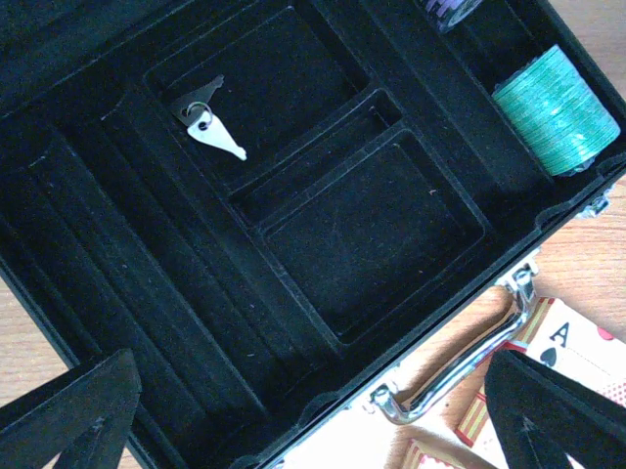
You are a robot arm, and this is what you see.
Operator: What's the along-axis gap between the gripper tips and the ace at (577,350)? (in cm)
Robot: ~8.3 cm
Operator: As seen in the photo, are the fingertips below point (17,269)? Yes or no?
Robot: Yes
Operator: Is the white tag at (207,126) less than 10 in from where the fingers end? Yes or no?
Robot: Yes
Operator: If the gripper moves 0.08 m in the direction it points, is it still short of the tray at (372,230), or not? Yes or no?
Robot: Yes
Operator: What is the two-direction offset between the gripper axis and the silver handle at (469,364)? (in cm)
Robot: 8.4 cm right, 7.5 cm down
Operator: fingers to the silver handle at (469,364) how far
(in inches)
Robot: ~5.5 in
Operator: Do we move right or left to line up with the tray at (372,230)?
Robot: Right
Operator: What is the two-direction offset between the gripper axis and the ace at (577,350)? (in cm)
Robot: 13.9 cm right, 6.6 cm down
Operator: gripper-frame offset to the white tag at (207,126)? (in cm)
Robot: 5.5 cm left, 3.9 cm up, 13.6 cm forward
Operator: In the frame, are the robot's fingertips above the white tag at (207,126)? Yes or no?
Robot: No
